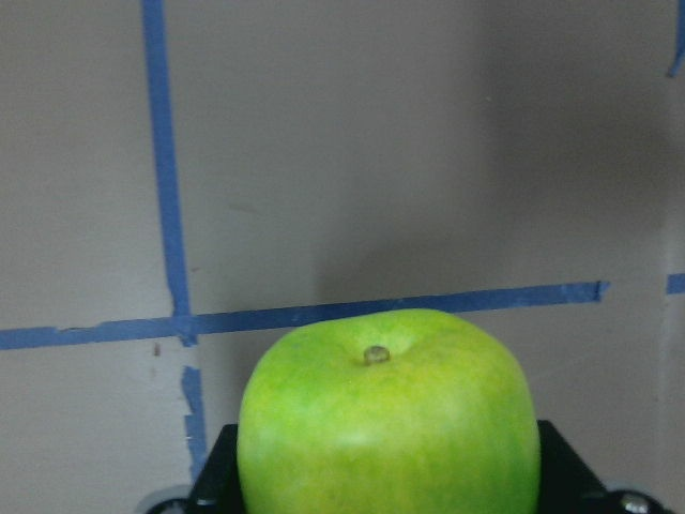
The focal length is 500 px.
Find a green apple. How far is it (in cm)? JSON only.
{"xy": [393, 411], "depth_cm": 11.5}
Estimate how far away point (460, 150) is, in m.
0.233
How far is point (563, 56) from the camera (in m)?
0.227
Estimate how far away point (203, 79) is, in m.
0.229
